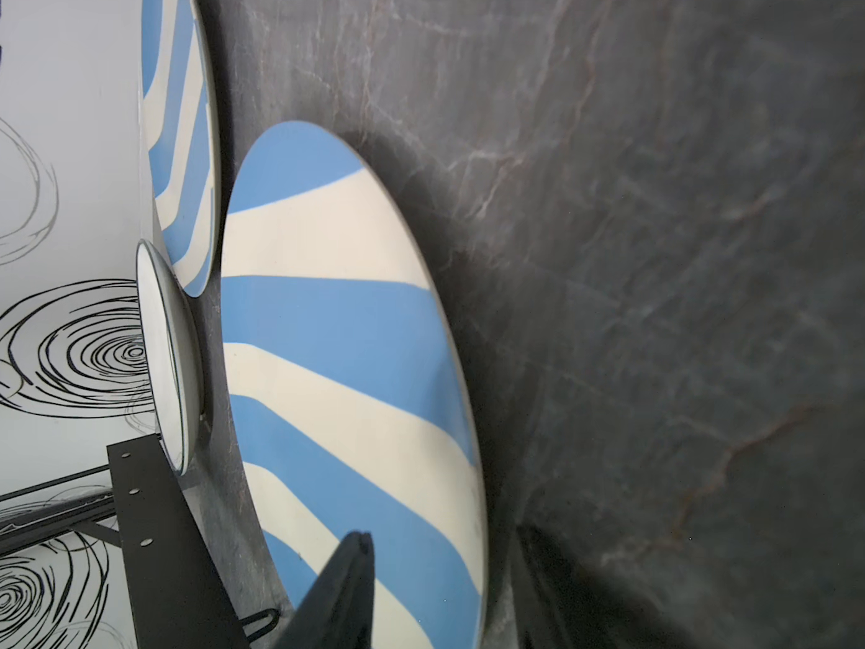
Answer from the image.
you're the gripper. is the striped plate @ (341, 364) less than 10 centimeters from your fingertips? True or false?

true

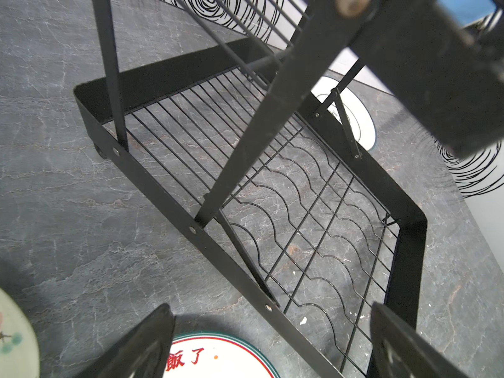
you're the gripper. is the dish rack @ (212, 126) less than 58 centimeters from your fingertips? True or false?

true

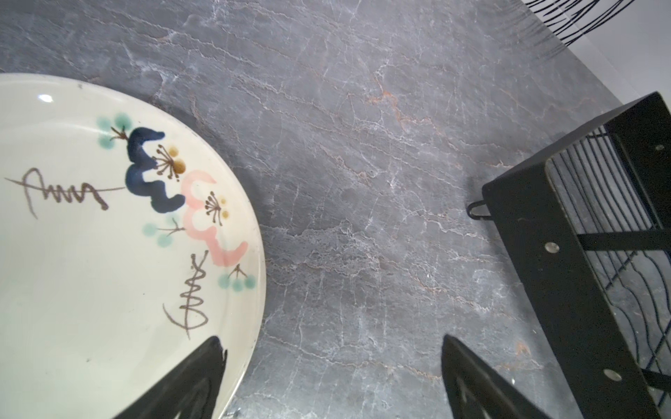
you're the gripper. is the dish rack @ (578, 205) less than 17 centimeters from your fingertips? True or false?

false

